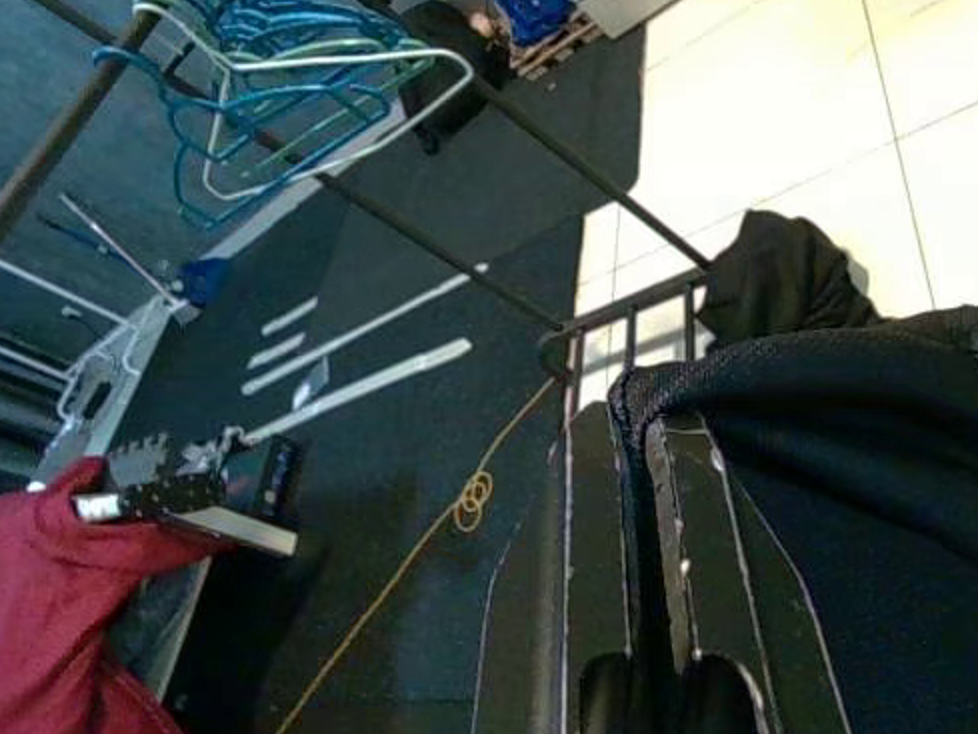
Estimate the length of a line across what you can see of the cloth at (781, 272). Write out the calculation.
Actual span ≈ 18.4 cm
Endpoints: (707, 285), (847, 262)
Span in the image = √((847 - 707)² + (285 - 262)²) = 142 px
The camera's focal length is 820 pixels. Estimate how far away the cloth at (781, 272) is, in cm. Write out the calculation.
Depth = focal length · actual span / span in the image = 820 · 18.4 / 142 = 106.3 cm
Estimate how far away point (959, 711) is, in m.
0.097
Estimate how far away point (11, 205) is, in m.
0.548
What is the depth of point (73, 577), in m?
1.328
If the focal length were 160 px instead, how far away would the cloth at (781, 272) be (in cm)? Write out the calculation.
Depth = focal length · actual span / span in the image = 160 · 18.4 / 142 = 20.7 cm
